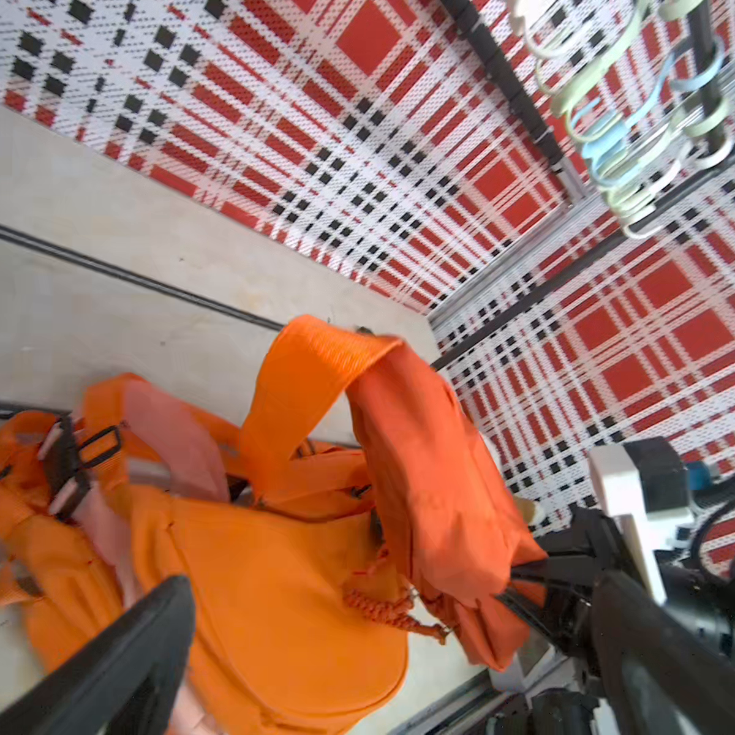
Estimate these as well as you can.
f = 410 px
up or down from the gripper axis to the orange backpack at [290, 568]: down
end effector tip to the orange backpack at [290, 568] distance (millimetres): 291
